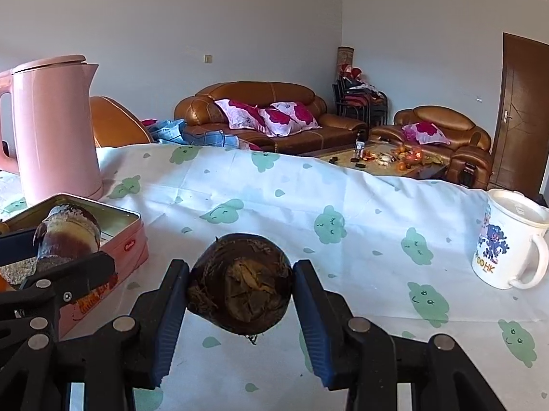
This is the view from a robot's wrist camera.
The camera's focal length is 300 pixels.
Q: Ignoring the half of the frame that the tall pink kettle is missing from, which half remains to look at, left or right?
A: left
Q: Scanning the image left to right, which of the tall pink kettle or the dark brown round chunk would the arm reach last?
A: the dark brown round chunk
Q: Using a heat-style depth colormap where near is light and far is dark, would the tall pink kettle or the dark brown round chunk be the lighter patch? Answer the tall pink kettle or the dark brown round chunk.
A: the dark brown round chunk
